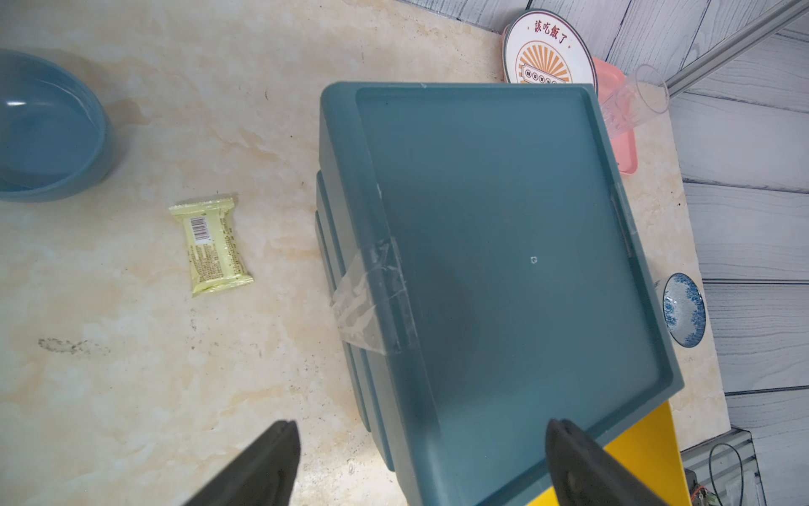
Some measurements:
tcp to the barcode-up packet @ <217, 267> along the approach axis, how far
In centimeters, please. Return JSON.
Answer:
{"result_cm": 19}
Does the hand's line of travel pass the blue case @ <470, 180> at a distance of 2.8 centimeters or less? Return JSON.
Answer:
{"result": false}
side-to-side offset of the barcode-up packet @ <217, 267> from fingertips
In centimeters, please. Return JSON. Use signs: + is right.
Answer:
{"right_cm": -20}
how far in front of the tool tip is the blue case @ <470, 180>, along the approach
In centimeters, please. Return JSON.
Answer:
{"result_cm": 9}
